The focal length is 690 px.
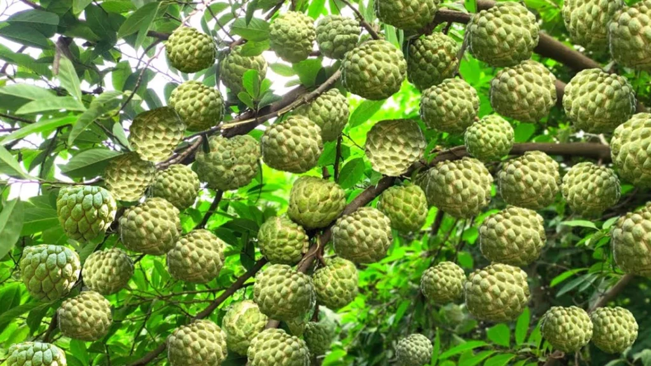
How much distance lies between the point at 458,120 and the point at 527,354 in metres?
1.46

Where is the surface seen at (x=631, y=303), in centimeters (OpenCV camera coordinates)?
(197, 77, 445)

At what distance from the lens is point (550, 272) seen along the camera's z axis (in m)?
4.47

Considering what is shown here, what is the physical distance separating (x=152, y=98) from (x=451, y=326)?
2.39 m

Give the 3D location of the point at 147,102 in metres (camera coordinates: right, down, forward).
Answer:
(-0.44, -0.20, 1.72)

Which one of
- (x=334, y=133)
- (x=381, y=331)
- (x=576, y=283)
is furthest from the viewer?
(x=381, y=331)

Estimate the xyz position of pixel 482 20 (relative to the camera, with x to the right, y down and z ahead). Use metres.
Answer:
(0.27, -0.28, 1.18)

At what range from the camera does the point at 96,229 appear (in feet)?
3.75

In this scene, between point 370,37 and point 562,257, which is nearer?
point 370,37

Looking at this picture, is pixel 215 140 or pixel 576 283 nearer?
pixel 215 140

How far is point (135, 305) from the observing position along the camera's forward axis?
6.81 feet

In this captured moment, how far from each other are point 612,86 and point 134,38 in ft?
3.99

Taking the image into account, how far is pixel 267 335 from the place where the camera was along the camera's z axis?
4.07 ft

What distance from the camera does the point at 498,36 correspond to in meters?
1.16

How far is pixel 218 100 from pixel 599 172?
27.6 inches

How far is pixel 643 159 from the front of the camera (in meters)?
0.99

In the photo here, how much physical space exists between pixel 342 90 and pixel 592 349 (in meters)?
3.32

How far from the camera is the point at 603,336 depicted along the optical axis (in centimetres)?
150

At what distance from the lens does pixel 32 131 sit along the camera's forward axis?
110 cm

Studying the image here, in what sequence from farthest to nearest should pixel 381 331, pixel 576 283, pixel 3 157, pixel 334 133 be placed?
pixel 381 331 → pixel 576 283 → pixel 334 133 → pixel 3 157

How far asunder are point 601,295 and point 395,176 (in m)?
1.37

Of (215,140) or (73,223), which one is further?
(215,140)

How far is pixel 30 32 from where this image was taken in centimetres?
163
